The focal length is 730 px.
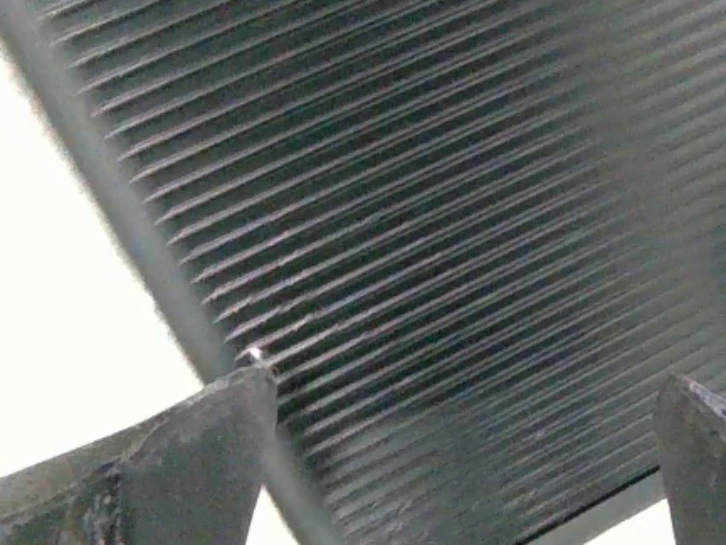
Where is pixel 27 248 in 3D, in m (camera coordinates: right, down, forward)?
(-0.095, -0.007, 0.228)

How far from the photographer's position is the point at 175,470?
4.31 inches

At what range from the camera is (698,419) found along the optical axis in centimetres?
11.0

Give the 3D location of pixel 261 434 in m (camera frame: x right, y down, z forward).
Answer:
(-0.019, 0.032, 0.148)

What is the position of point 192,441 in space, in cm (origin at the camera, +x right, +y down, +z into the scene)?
(-2.5, 2.6, 11.5)

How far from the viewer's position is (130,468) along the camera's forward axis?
97mm

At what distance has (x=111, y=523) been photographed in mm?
92

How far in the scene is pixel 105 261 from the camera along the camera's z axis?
23.1 centimetres

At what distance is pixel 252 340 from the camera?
0.204 metres

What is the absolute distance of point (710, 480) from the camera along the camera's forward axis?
0.335 ft

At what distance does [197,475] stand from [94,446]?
1.7 centimetres

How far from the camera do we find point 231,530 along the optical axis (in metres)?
0.130

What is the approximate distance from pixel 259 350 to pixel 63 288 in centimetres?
6.7

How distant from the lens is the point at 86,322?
0.234 meters
